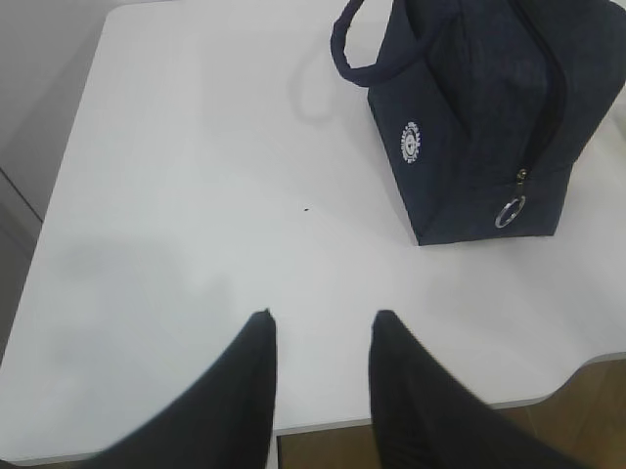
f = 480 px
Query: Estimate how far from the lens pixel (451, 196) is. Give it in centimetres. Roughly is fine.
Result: 35
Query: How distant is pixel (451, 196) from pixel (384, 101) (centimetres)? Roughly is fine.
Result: 14
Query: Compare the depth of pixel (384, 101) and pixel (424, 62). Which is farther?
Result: pixel (384, 101)
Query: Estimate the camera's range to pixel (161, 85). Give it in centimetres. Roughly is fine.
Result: 56
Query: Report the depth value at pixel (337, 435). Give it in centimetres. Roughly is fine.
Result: 33
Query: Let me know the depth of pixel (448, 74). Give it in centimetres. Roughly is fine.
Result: 32
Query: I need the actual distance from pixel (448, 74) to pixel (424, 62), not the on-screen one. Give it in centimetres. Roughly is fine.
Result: 4
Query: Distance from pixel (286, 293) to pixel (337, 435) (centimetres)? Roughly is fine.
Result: 11
